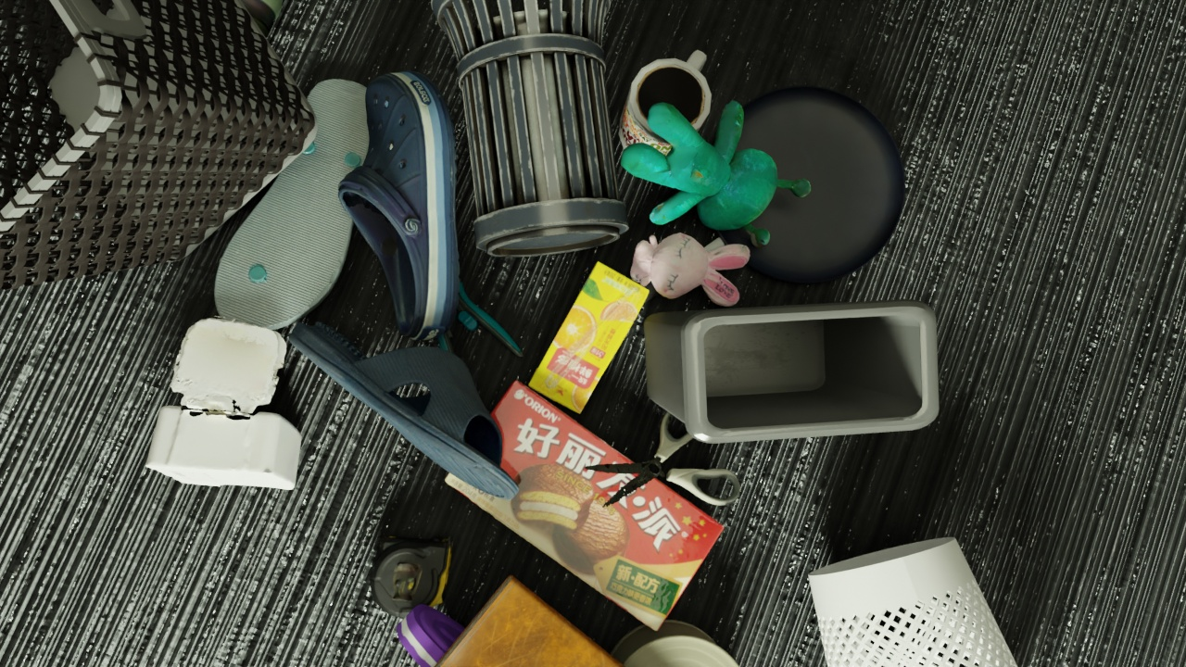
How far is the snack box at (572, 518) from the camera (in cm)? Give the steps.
Edge pixels: (491, 412), (702, 562)
Physical span ~ 23.8 cm
Span in the image = sqrt((702 - 491)**2 + (562 - 412)**2) = 259 px
Focal length ~ 850 px
Depth = focal length * physical span / span in the image = 850 * 23.8 / 259 = 78.1 cm
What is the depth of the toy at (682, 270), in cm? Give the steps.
Edge pixels: (635, 246), (744, 265)
Physical span ~ 10.5 cm
Span in the image = sqrt((744 - 635)**2 + (265 - 246)**2) = 111 px
Depth = focal length * physical span / span in the image = 850 * 10.5 / 111 = 80.4 cm
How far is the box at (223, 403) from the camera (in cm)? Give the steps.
Edge pixels: (219, 318), (219, 486)
Physical span ~ 14.7 cm
Span in the image = 486 - 318 = 168 px
Depth = focal length * physical span / span in the image = 850 * 14.7 / 168 = 74.4 cm
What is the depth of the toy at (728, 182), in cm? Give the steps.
Edge pixels: (621, 157), (811, 189)
Physical span ~ 17.5 cm
Span in the image = sqrt((811 - 621)**2 + (189 - 157)**2) = 193 px
Depth = focal length * physical span / span in the image = 850 * 17.5 / 193 = 77.1 cm
